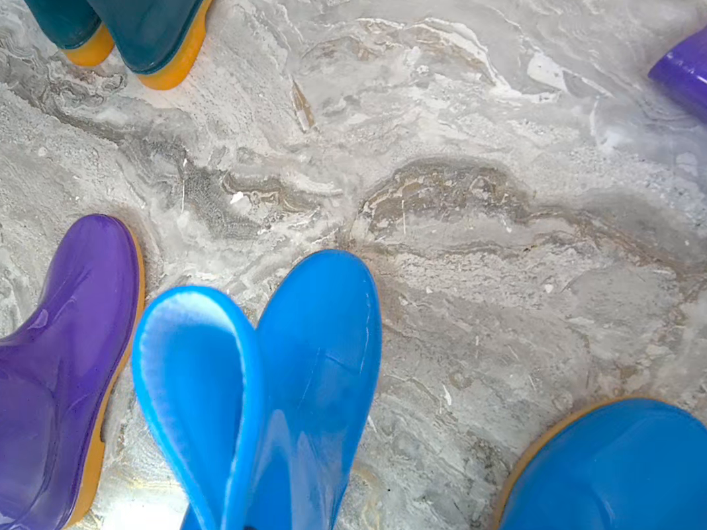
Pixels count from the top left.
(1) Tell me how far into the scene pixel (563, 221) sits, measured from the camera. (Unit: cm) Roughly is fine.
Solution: 37 centimeters from the camera.
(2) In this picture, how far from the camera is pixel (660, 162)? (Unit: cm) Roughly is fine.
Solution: 39 centimeters.
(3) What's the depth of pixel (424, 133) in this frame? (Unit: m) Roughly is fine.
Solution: Around 0.39 meters.
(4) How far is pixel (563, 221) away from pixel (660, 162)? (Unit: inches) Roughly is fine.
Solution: Roughly 3 inches.
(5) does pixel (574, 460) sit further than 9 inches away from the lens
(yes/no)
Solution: Yes
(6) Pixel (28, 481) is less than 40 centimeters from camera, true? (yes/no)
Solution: Yes
